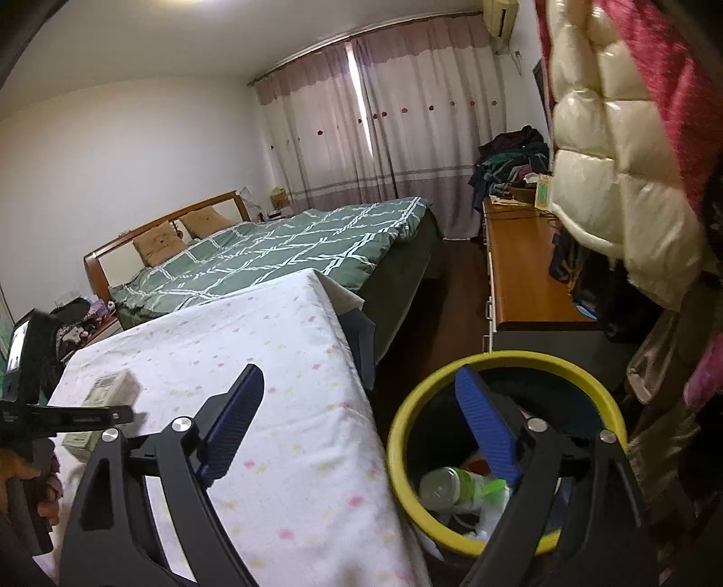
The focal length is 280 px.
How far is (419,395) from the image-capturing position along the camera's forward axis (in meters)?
0.27

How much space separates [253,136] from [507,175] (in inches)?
121.03

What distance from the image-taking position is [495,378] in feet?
0.96

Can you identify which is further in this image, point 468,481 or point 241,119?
point 241,119

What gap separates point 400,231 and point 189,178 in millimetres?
2401

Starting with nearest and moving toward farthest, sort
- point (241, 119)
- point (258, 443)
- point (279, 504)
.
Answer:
point (279, 504), point (258, 443), point (241, 119)

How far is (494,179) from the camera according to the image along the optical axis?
69.43 inches

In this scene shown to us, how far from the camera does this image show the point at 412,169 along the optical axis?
2681mm

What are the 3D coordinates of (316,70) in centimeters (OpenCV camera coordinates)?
(-48.8, -265.1, 243.9)

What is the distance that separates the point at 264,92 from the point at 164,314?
3.25 m

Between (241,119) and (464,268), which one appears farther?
(241,119)

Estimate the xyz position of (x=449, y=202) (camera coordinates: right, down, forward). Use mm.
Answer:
(937, -970, 2654)

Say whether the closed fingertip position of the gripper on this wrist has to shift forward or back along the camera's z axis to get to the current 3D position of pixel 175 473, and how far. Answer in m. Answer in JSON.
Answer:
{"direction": "back", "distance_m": 0.080}

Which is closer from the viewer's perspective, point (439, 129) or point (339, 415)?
point (339, 415)

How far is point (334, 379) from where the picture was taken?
0.815ft

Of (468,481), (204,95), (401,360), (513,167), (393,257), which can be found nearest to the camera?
(468,481)

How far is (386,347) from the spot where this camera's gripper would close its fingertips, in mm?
1022

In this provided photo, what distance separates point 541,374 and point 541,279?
0.51 metres

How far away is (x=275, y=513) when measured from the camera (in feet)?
0.44

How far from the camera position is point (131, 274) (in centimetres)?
178.2

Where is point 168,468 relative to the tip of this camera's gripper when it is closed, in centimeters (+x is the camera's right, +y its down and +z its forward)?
(-5.1, 0.9, -7.9)

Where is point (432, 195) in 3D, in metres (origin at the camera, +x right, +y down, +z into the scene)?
(0.767, -1.045, 2.701)

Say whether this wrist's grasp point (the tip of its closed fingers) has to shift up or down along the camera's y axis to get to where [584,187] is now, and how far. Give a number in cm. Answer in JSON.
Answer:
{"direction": "up", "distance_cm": 18.1}

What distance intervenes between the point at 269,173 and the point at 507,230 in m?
3.22

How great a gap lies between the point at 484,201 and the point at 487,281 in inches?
24.35

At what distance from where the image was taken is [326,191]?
124.06 inches

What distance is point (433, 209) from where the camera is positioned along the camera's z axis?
2.75 m
